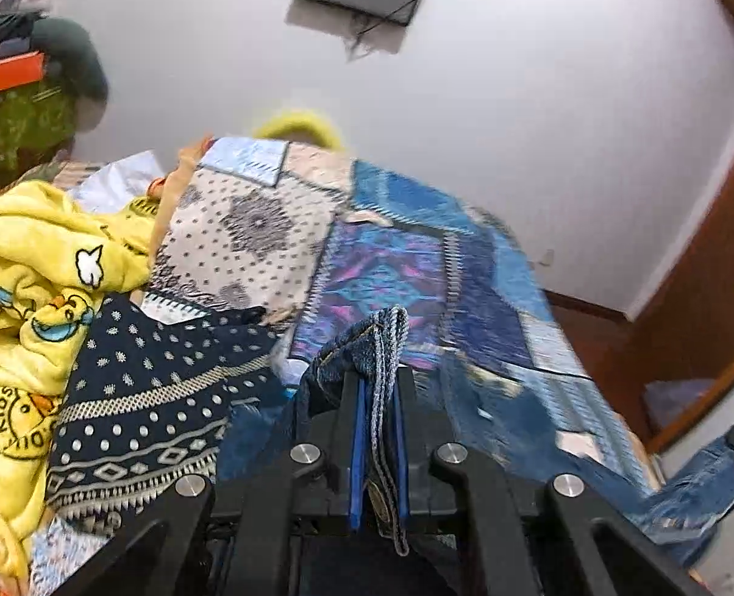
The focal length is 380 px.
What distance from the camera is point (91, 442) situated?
228 mm

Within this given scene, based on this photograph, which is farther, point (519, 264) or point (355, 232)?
point (519, 264)

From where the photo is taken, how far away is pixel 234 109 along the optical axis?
3.878 feet

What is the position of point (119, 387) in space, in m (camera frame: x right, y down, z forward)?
(-0.221, 0.081, 0.275)

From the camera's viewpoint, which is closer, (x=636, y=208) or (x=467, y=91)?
(x=467, y=91)

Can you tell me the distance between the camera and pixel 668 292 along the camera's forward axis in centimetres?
165.9

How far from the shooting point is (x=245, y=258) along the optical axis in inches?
18.89

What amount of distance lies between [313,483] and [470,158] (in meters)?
1.482

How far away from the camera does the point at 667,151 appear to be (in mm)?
1307

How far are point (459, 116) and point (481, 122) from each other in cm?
8.9

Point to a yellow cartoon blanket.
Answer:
(2, 320)

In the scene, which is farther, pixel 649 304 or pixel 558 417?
pixel 649 304

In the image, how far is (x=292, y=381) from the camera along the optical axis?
388 millimetres

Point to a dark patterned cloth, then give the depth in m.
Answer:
[154, 381], 0.304 m

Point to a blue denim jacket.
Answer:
(380, 357)

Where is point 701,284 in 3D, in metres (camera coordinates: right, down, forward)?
(1.810, -0.056, 1.424)

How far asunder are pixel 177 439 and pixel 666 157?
2.129 m

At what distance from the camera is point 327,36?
104.3cm

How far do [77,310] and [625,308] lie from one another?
2.570 metres

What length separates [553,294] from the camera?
185.6cm
